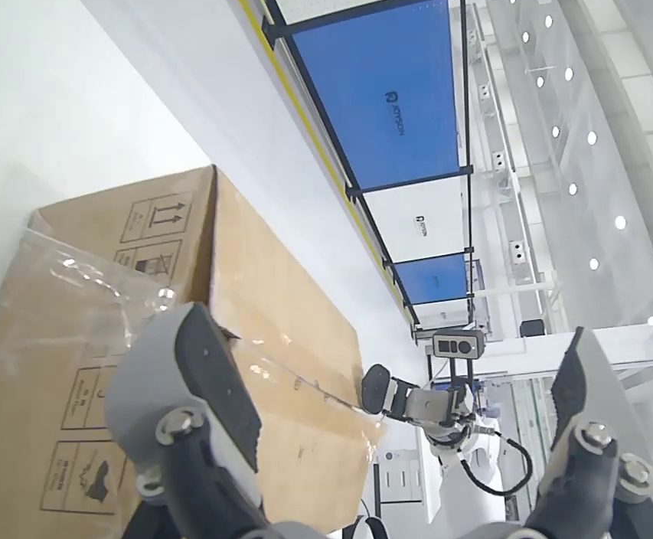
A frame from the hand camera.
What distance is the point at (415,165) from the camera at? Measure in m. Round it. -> 3.13 m
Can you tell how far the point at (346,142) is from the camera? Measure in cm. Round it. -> 296 cm
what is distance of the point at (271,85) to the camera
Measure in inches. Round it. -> 89 in
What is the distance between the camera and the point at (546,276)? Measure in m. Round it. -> 5.98 m
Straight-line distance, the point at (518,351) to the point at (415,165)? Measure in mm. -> 3974 mm
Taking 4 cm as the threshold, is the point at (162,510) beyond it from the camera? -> yes
